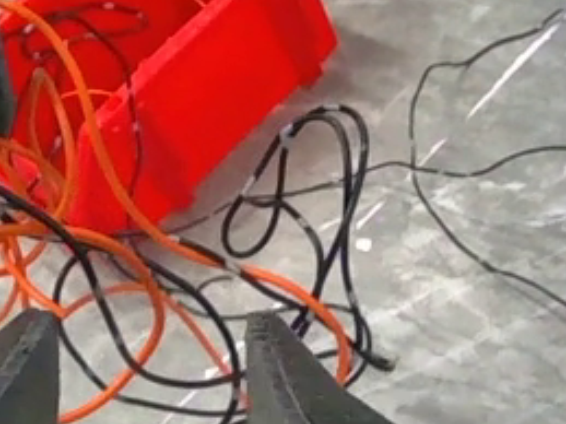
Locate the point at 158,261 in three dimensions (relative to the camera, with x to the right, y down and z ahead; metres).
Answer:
(-0.060, 0.023, 0.444)

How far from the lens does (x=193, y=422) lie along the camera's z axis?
0.39m

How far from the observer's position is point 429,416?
1.170ft

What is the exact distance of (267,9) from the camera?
429mm

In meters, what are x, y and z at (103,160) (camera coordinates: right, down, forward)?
(-0.074, -0.021, 0.385)

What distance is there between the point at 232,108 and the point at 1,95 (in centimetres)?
27.5

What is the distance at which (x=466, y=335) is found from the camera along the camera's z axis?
1.216ft

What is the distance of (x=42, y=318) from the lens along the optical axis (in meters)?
0.13

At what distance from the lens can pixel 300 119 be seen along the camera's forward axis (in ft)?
1.53

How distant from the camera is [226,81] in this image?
17.14 inches

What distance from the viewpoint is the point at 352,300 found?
39.7 centimetres

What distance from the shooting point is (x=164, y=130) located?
16.59 inches

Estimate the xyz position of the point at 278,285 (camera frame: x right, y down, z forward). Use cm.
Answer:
(-0.3, 3.1, 41.2)

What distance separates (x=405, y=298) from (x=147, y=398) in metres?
0.12
